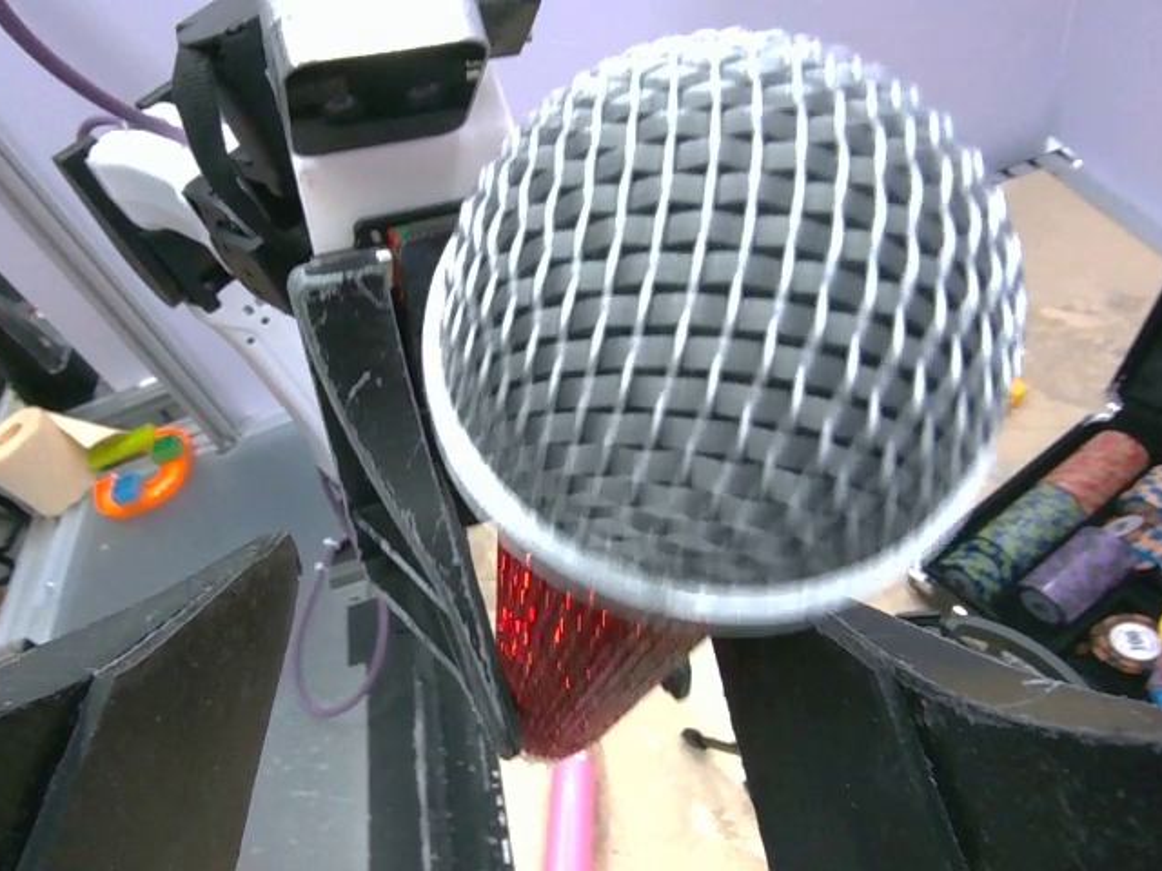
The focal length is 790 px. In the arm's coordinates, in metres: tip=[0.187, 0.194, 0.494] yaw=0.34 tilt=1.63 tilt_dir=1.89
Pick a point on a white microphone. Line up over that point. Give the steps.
White microphone: pixel (727, 309)
Going straight down, the gripper lands: below the image
Error right in the image ≈ 0.046 m
Error up in the image ≈ -0.040 m (as if seen from straight overhead; perspective puts the point's pixel above the landing spot)
Image right, in the arm's axes = (cos(yaw), sin(yaw)) = (cos(0.34), sin(0.34)) = (0.943, 0.333)
Image up, in the arm's axes = (-sin(yaw), cos(yaw)) = (-0.333, 0.943)
Move = error right × image right + error up × image up = 0.046 × (0.943, 0.333) + (-0.040) × (-0.333, 0.943) = (0.057, -0.022) m
Goal = tip + move = (0.187, 0.194) + (0.057, -0.022) = (0.244, 0.172) m
Length of the move = √(0.057² + (-0.022)²) = 0.061 m
Lined up to begin with (within 0.02 m)? 0.061 ≥ 0.02, so no
